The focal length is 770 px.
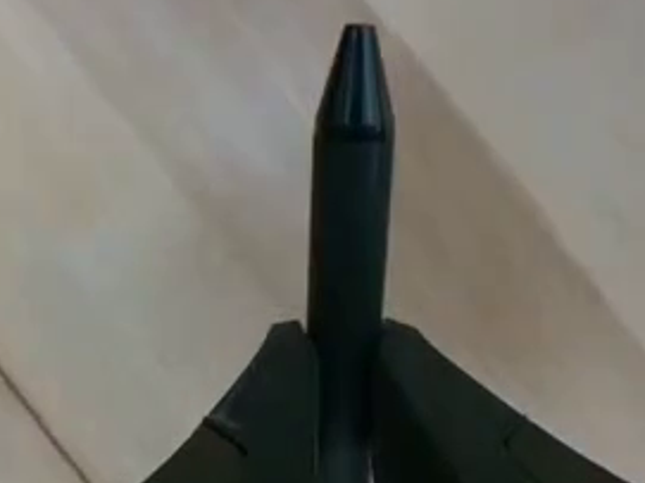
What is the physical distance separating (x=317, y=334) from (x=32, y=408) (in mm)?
72

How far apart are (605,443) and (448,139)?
0.187 feet

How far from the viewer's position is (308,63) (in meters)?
0.124

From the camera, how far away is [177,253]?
0.133 m

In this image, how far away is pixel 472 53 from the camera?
0.396 feet

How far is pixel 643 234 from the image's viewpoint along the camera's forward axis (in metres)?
0.123

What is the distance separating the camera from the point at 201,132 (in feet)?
0.422

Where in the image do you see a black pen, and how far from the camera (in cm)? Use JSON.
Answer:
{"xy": [343, 239], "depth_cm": 9.5}

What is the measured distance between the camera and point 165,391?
13.9cm

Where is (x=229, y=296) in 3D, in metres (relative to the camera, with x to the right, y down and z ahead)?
(-0.016, 0.009, 0.133)

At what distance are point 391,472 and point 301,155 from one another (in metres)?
0.057

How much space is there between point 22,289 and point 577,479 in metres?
0.105

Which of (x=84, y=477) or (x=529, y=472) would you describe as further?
(x=84, y=477)

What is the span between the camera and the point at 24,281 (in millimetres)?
138

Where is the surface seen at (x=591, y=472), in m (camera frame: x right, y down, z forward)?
(0.023, 0.020, 0.069)

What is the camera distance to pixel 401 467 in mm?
84

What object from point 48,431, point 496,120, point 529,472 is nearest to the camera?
point 529,472
